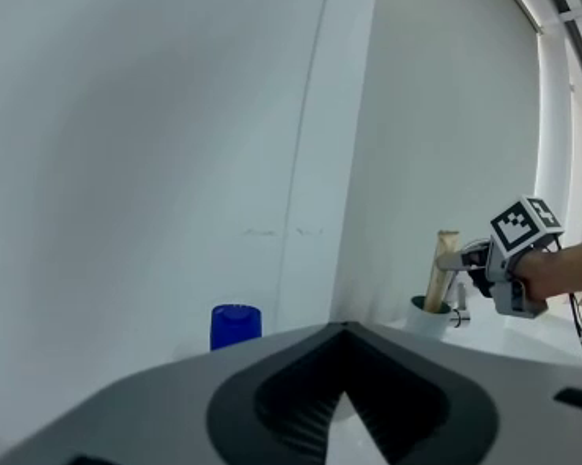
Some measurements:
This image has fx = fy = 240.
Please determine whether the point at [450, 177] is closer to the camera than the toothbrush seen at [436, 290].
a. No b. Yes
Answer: a.
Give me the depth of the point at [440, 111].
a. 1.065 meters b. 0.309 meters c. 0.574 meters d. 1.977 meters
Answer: c.
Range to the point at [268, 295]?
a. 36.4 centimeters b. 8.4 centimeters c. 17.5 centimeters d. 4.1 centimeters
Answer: a.
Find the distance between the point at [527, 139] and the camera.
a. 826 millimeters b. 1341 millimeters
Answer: a.
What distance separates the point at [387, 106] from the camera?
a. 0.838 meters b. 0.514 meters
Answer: b.
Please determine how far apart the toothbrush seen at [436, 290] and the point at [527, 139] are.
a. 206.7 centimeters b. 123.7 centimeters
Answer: b.
